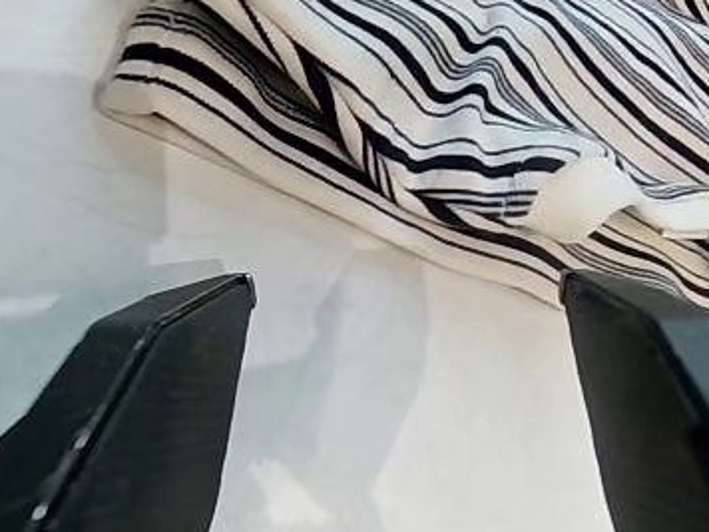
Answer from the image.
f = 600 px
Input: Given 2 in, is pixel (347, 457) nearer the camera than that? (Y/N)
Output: N
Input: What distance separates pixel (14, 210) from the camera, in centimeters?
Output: ~11.1 cm
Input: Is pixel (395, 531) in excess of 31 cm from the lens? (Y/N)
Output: N
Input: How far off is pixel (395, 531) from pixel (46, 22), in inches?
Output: ~4.8 in
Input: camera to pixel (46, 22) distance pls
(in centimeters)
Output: ~12.0 cm
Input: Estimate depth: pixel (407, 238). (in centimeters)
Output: ~14.3 cm
